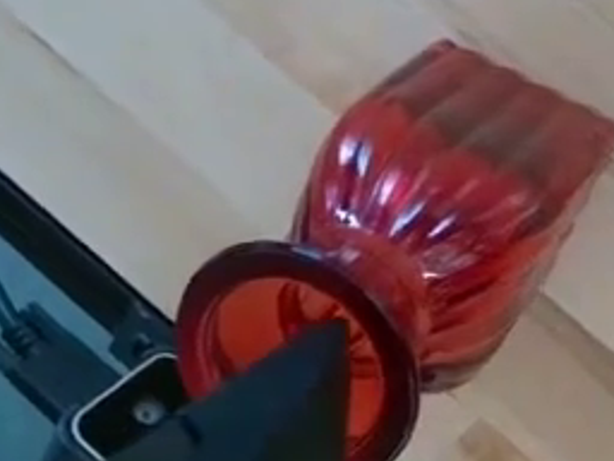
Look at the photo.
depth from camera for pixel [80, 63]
0.251 m.
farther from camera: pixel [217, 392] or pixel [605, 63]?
Pixel [605, 63].
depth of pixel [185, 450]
0.070 m.
